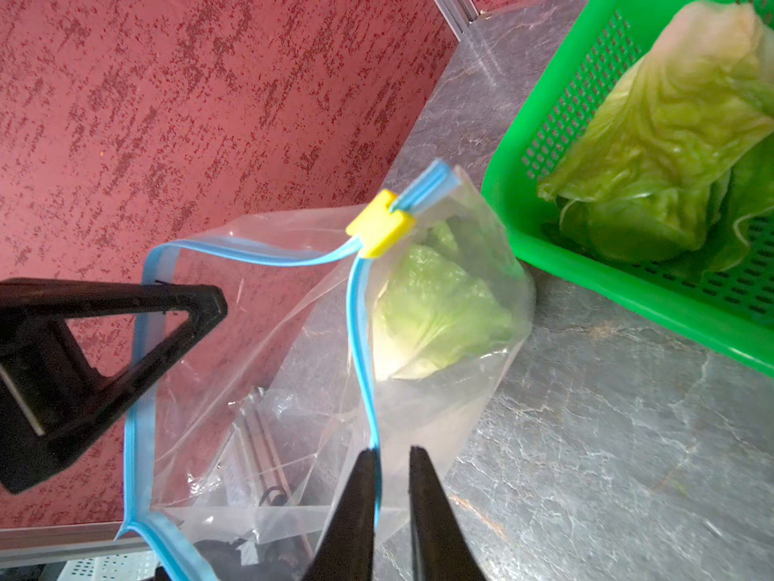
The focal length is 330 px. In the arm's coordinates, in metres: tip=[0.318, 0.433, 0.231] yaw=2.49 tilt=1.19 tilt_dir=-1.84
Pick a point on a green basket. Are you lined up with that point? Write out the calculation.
Green basket: at (771, 311)
Where the gripper would land, going straight down: (597, 493)
Gap right in the image ≈ 0.124 m
Gap up in the image ≈ 0.087 m
Image right, in the arm's axes = (cos(yaw), sin(yaw)) = (cos(2.49), sin(2.49)) = (-0.795, 0.606)
Image up, in the arm's axes = (-sin(yaw), cos(yaw)) = (-0.606, -0.795)
Move = gap right × image right + gap up × image up = 0.124 × (-0.795, 0.606) + 0.087 × (-0.606, -0.795) = (-0.151, 0.006) m
New position = tip + move = (0.318, 0.433) + (-0.151, 0.006) = (0.167, 0.439) m
Distance to move = √((-0.151)² + 0.006²) = 0.151 m
Lined up (within 0.02 m)? 0.151 ≥ 0.02, so no
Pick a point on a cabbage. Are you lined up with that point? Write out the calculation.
Cabbage: at (658, 186)
Where the gripper would land, going straight down: (597, 493)
Gap right in the image ≈ 0.096 m
Gap up in the image ≈ 0.122 m
Image right, in the arm's axes = (cos(yaw), sin(yaw)) = (cos(2.49), sin(2.49)) = (-0.795, 0.606)
Image up, in the arm's axes = (-sin(yaw), cos(yaw)) = (-0.606, -0.795)
Move = gap right × image right + gap up × image up = 0.096 × (-0.795, 0.606) + 0.122 × (-0.606, -0.795) = (-0.150, -0.039) m
New position = tip + move = (0.318, 0.433) + (-0.150, -0.039) = (0.168, 0.394) m
Distance to move = √((-0.150)² + (-0.039)²) = 0.155 m
Lined up (within 0.02 m)? 0.155 ≥ 0.02, so no
